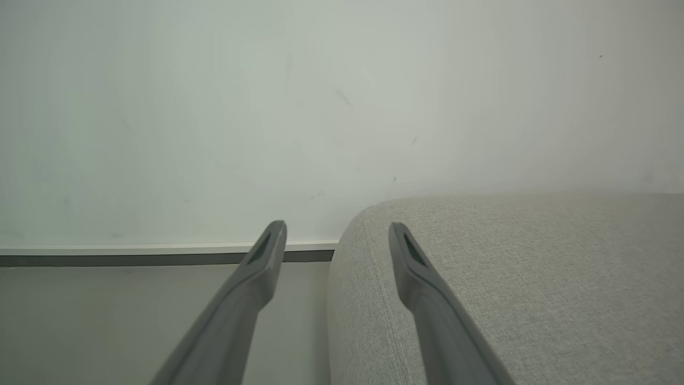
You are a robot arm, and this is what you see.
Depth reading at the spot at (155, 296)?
Approximately 59.6cm
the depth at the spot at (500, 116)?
Approximately 54.6cm
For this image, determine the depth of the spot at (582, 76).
Approximately 50.7cm
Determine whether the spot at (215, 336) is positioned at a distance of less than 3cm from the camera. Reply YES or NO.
NO
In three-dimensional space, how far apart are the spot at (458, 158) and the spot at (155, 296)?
Approximately 76.2cm
